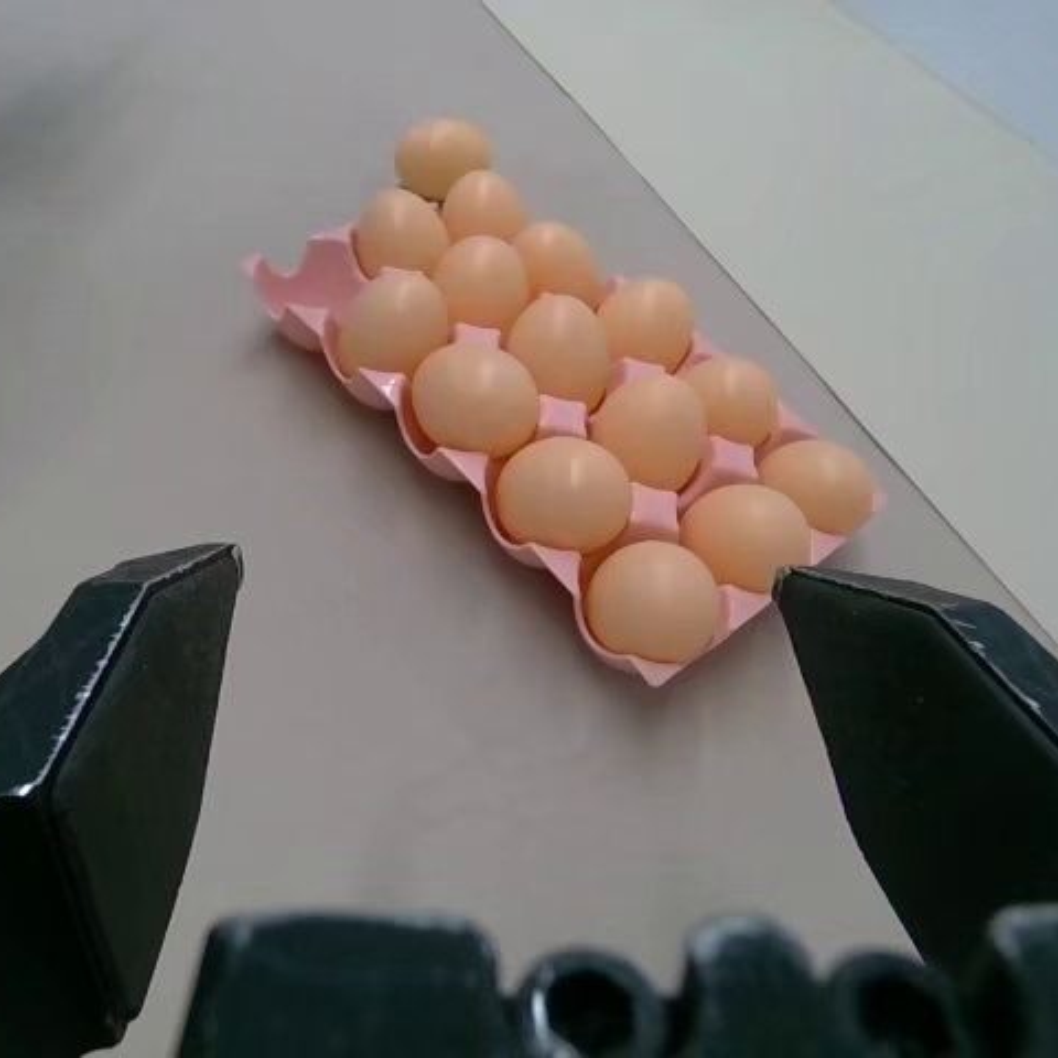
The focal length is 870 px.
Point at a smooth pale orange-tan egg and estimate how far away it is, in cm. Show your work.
Pixel: (653, 596)
Endpoints: (589, 584), (720, 617)
Size in pixels = √((720 - 589)² + (617 - 584)²) = 135 px
Actual size ≈ 3.9 cm
Depth = focal length · actual size / size in pixels = 870 · 3.9 / 135 = 25.1 cm
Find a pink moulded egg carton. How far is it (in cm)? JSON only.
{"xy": [305, 298], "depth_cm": 35.8}
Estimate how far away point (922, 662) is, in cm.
7.4
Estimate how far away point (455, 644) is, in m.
0.273
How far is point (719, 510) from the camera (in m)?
0.286
